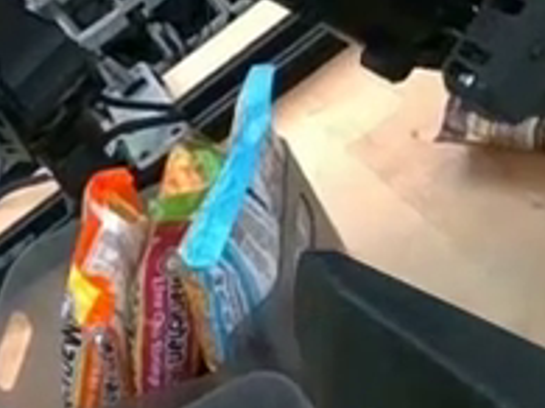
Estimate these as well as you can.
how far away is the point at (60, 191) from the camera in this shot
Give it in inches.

29.3

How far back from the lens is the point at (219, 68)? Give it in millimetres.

750

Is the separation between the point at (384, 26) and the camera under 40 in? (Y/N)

Y

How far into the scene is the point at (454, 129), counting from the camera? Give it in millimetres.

526

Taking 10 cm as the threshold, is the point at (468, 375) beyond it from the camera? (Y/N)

N

